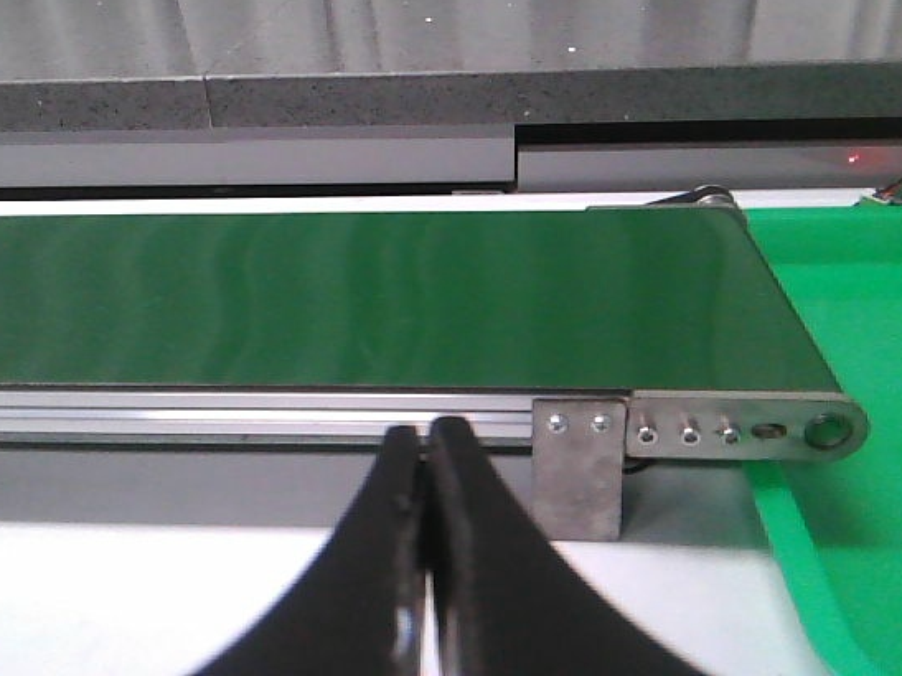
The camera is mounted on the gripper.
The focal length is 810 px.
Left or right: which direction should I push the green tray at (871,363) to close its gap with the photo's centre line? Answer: left
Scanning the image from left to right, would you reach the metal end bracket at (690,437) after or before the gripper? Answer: after
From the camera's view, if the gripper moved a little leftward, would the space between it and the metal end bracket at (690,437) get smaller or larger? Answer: larger
